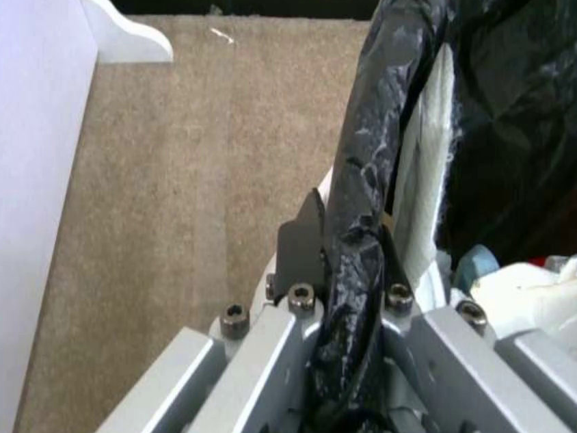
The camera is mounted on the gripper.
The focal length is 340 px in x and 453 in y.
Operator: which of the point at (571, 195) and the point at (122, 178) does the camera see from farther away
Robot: The point at (122, 178).
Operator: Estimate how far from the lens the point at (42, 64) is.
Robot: Around 46.7 cm.
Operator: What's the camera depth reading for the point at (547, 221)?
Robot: Around 19.8 cm.
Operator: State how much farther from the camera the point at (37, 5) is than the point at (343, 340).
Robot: Around 36.5 cm.
